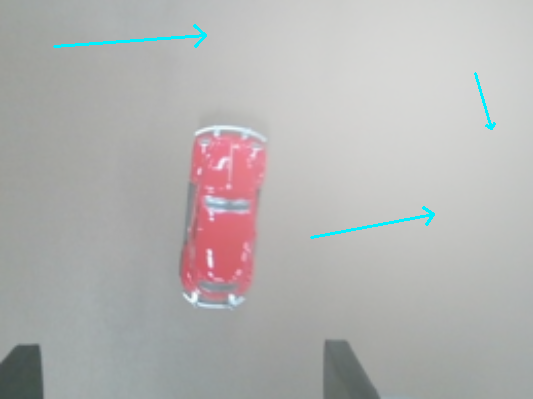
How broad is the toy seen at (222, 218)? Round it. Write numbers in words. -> Four centimetres.
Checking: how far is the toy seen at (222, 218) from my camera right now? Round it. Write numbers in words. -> Twenty-eight centimetres.
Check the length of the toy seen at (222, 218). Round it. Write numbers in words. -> Twelve centimetres.
